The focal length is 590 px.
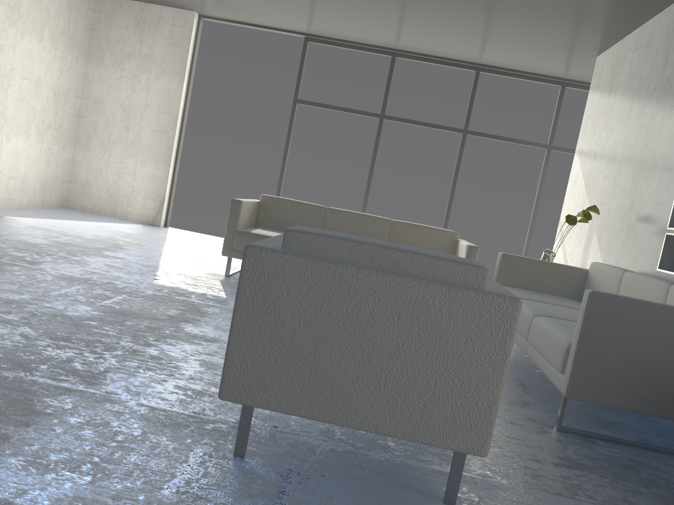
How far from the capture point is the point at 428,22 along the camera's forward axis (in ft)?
18.0

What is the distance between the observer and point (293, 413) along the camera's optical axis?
63.0 inches

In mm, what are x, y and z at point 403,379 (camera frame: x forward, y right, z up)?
(1566, 177, -339)

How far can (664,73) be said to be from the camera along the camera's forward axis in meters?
3.99

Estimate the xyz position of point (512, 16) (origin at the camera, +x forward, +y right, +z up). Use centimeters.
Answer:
(491, 147, 197)

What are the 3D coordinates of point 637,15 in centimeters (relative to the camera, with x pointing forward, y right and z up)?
(440, 224, 177)

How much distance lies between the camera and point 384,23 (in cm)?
578

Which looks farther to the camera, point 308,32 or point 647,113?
point 308,32

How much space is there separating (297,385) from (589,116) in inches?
189

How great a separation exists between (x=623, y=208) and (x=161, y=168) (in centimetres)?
492

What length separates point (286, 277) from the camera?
157 centimetres

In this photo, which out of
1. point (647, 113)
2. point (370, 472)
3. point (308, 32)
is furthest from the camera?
point (308, 32)

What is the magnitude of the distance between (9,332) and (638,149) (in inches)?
159

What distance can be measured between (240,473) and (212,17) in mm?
6291

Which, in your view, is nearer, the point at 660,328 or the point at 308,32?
the point at 660,328

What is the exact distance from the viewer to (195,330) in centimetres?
284

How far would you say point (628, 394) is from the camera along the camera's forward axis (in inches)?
90.6

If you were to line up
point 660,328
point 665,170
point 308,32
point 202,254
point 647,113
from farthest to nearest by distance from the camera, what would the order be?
point 308,32 > point 202,254 > point 647,113 > point 665,170 > point 660,328

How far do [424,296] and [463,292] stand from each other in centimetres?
10

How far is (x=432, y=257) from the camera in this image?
1601 millimetres

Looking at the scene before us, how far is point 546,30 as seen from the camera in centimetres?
510

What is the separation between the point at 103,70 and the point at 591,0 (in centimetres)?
523

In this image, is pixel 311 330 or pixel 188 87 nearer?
pixel 311 330
